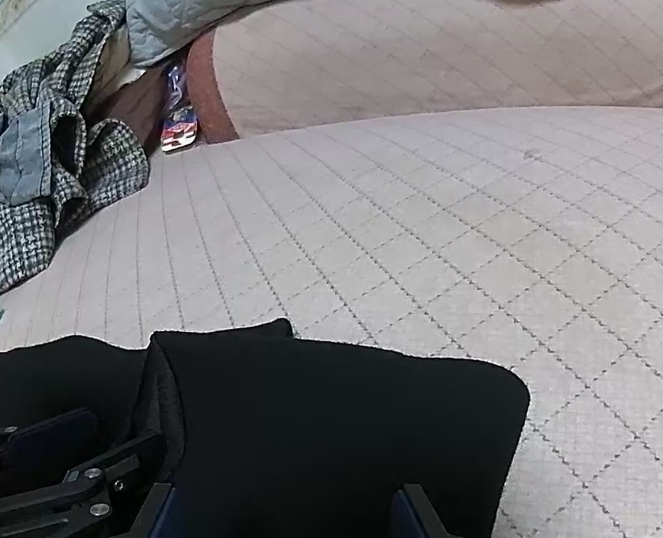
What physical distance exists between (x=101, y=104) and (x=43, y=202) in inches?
8.74

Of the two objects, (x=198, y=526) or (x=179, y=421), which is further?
(x=179, y=421)

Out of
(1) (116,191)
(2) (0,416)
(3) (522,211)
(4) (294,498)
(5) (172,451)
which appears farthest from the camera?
(1) (116,191)

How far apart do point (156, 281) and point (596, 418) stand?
0.345 meters

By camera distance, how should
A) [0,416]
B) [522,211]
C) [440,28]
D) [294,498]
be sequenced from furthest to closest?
[440,28], [522,211], [0,416], [294,498]

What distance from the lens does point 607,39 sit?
419 millimetres

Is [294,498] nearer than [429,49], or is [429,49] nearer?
[294,498]

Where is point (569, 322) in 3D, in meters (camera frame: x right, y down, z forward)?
(0.124, 0.022, 0.221)

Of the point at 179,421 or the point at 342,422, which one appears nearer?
the point at 342,422

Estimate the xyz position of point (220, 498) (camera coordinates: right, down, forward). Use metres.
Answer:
(-0.042, 0.087, 0.161)

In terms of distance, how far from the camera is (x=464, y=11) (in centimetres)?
48.3

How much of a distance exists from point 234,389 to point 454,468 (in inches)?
3.85

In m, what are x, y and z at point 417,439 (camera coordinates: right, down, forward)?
(0.031, 0.058, 0.154)

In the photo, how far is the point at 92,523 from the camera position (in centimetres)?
11.6

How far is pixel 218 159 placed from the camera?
0.613 metres

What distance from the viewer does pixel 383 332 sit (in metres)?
0.257

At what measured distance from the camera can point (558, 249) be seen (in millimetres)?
267

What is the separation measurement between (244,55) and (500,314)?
0.559 meters

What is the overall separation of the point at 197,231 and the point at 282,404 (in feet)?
0.974

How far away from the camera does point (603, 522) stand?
136mm

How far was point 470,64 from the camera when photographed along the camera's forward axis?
0.511 metres

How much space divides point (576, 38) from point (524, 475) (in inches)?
19.22

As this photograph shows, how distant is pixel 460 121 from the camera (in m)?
0.475
